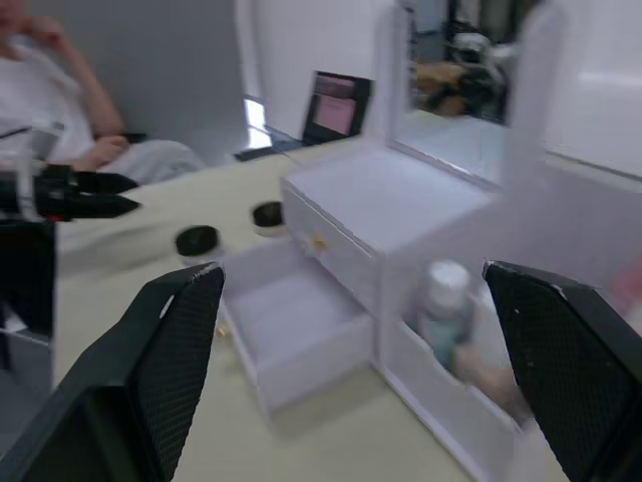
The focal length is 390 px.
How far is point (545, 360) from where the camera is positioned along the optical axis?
0.078 m

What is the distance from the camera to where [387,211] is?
28.9 cm

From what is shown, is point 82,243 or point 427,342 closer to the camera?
point 427,342

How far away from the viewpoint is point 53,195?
1.364 ft

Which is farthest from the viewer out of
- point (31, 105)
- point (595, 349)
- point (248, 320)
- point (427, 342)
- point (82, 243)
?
point (31, 105)

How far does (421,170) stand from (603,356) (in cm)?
29.8

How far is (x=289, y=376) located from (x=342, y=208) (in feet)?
0.418

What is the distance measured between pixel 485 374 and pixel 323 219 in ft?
0.506

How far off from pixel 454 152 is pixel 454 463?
235mm

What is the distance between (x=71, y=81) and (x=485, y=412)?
1308 mm

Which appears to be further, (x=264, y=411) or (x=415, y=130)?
(x=415, y=130)

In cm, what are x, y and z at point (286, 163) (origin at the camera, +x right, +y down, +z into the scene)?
(-6.0, -13.3, 72.1)

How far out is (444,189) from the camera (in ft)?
1.022

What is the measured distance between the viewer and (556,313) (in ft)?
0.243

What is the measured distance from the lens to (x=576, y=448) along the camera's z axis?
0.228 feet

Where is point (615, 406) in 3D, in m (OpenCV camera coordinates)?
(0.046, 0.027, 0.060)

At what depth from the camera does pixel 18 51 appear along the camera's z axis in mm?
1005

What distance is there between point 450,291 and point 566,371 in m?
0.167

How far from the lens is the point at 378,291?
26.7 centimetres

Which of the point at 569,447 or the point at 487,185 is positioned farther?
the point at 487,185

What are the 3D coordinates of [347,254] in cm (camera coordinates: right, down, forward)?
(2.1, 1.3, 28.8)

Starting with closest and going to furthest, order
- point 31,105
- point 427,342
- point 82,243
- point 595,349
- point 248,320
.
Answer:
point 595,349
point 427,342
point 248,320
point 82,243
point 31,105

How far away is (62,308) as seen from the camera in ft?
1.311
